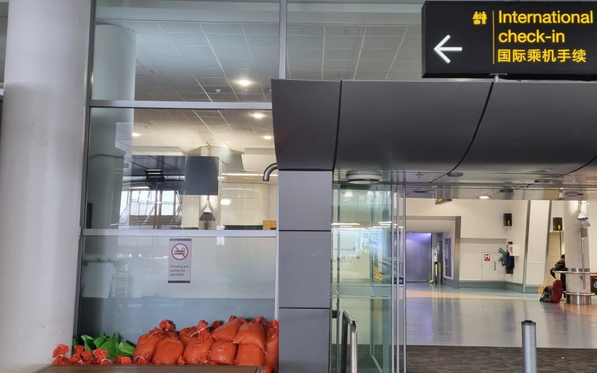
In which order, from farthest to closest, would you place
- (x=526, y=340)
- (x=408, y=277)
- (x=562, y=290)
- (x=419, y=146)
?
(x=408, y=277) → (x=562, y=290) → (x=419, y=146) → (x=526, y=340)

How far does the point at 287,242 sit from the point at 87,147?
2821 millimetres

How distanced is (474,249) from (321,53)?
61.3ft

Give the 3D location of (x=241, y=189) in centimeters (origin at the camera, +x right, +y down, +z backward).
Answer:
(-68, 4, -623)

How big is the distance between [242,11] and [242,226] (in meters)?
2.71

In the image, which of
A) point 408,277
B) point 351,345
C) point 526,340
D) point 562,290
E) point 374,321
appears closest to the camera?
point 526,340

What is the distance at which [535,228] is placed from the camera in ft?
67.7

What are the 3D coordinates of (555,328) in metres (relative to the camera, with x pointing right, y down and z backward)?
(5.50, 3.03, -10.95)

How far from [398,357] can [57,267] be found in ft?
12.7

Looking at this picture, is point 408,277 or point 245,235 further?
point 408,277

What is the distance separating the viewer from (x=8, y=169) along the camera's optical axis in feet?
17.4

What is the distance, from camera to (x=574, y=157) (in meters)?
5.07

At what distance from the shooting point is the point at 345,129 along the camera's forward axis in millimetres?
4743

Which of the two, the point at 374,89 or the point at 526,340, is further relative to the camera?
the point at 374,89

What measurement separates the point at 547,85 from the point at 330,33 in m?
2.98

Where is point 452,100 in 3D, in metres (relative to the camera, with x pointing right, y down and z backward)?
(1.34, -0.74, -4.47)

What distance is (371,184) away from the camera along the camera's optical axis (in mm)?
6165

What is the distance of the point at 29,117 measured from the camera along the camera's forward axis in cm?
533

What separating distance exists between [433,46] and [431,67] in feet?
0.54

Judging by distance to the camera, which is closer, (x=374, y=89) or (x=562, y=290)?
(x=374, y=89)

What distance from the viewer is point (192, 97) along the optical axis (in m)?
6.41

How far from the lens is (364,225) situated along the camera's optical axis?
6.11 m

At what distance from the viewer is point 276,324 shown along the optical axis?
227 inches
